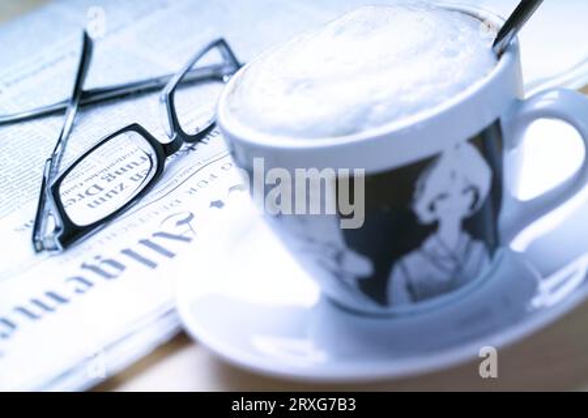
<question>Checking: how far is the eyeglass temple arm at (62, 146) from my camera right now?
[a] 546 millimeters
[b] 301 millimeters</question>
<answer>a</answer>
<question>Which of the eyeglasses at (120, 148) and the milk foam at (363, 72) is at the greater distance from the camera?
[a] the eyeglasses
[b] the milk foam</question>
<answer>a</answer>
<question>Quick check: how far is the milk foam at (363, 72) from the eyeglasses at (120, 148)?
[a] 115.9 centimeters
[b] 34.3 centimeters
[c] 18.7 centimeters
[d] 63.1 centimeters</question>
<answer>c</answer>
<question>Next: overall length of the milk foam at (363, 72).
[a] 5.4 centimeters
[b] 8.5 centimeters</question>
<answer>b</answer>
